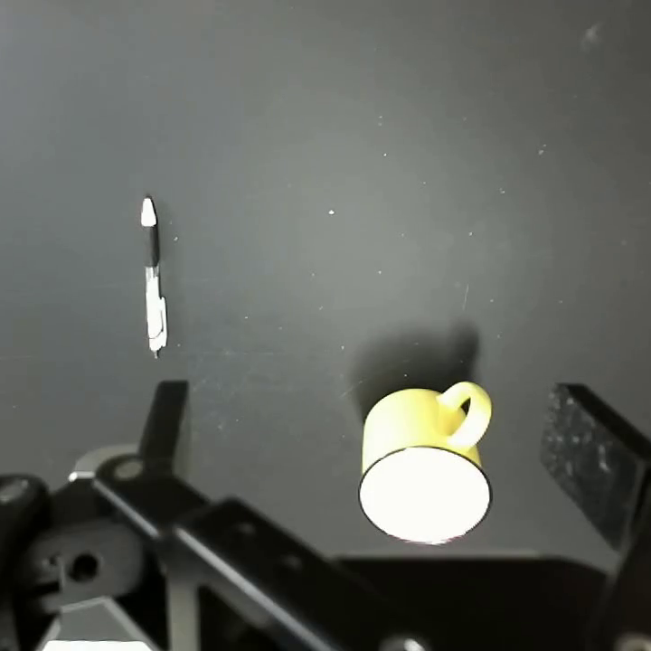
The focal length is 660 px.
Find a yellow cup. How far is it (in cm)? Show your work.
Pixel: (427, 495)
Opposite edges: (425, 390), (425, 542)
Size in pixels = 542 - 390 = 152 px
Actual size: about 11.7 cm
Depth = focal length * actual size / size in pixels = 660 * 11.7 / 152 = 50.8 cm
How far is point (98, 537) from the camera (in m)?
0.11
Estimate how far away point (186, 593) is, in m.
0.10
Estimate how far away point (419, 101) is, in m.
0.44
